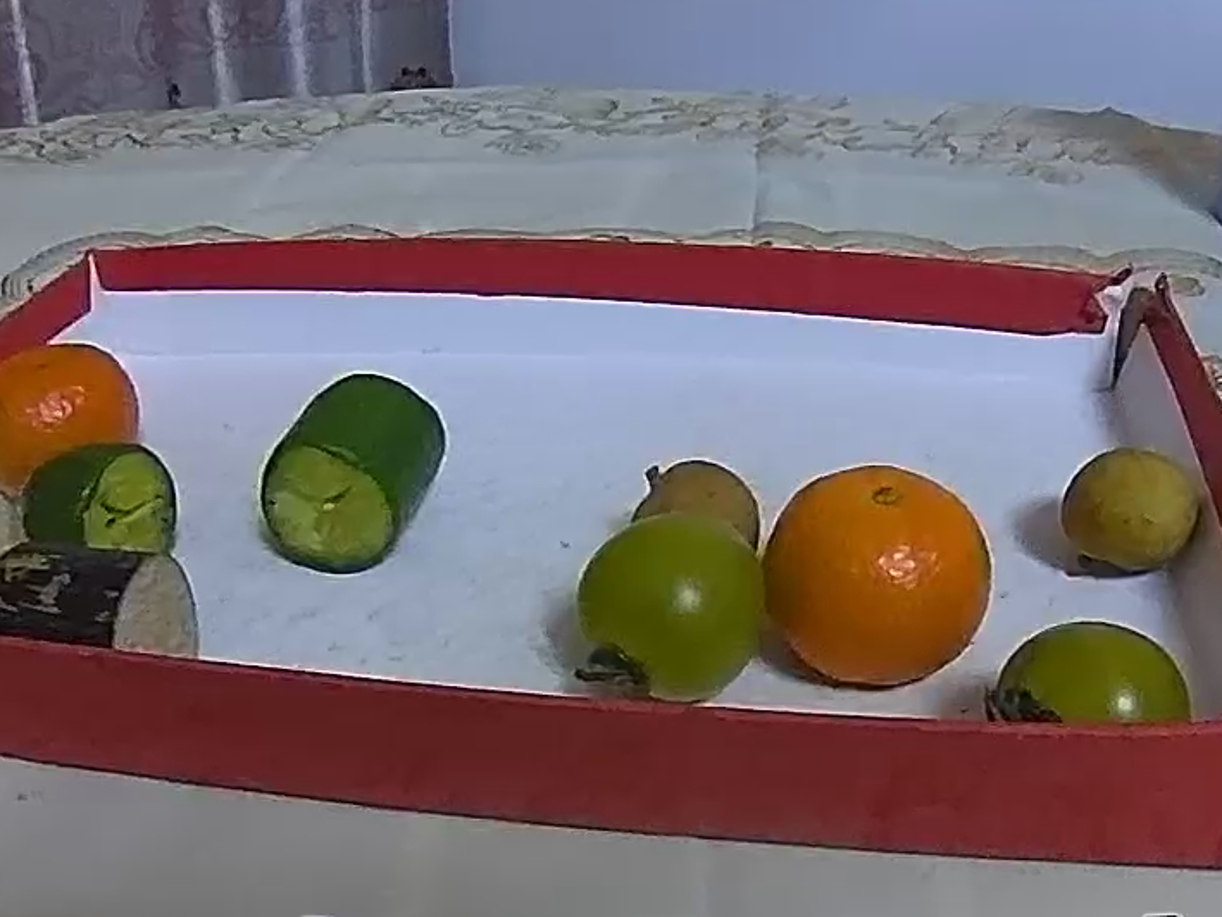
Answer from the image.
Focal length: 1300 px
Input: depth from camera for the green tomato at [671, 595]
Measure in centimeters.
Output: 22.5 cm
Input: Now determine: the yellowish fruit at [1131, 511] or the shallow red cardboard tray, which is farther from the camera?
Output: The yellowish fruit
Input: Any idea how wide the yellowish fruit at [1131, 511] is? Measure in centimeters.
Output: 3.0 cm
